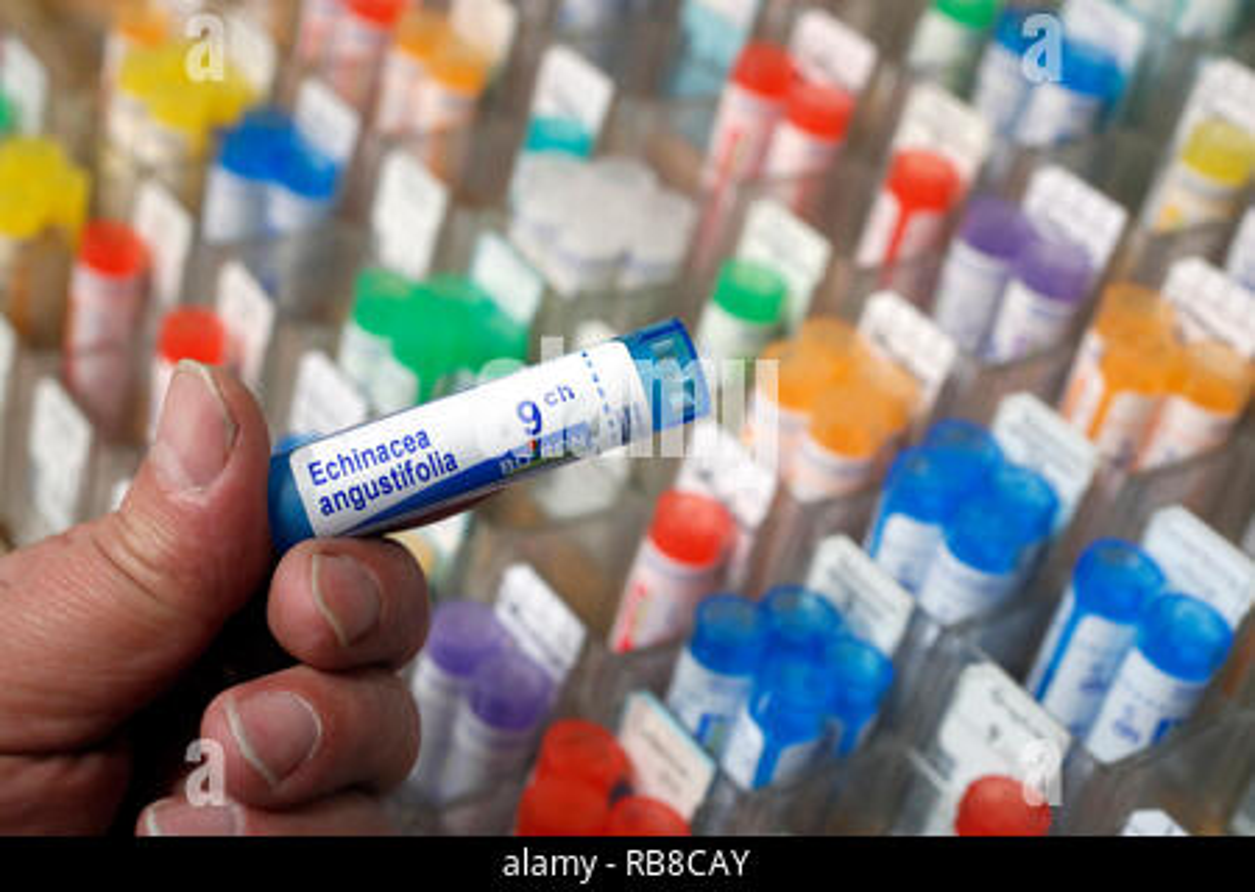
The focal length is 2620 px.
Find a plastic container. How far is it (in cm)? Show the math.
Position in the image: (1091, 631)
Edges: (1055, 717), (1130, 544)
Size in pixels = sqrt((1130 - 1055)^2 + (717 - 544)^2) = 189 px
Real size ≈ 3.6 cm
Distance from the camera = focal length * real size / size in pixels = 2620 * 3.6 / 189 = 49.9 cm
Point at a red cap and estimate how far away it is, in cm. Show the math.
Position in the image: (999, 809)
Edges: (960, 804), (1050, 818)
Size in pixels = sqrt((1050 - 960)^2 + (818 - 804)^2) = 91 px
Real size ≈ 1.6 cm
Distance from the camera = focal length * real size / size in pixels = 2620 * 1.6 / 91 = 46.1 cm
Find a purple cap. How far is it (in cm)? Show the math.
Position in the image: (511, 692)
Edges: (475, 675), (548, 706)
Size in pixels = sqrt((548 - 475)^2 + (706 - 675)^2) = 79 px
Real size ≈ 1.6 cm
Distance from the camera = focal length * real size / size in pixels = 2620 * 1.6 / 79 = 53.1 cm
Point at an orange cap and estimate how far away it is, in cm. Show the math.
Position in the image: (584, 756)
Edges: (542, 742), (628, 770)
Size in pixels = sqrt((628 - 542)^2 + (770 - 742)^2) = 90 px
Real size ≈ 1.8 cm
Distance from the camera = focal length * real size / size in pixels = 2620 * 1.8 / 90 = 52.4 cm
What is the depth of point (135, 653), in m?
0.424
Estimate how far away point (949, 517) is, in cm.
51.4
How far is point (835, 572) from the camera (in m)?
0.516
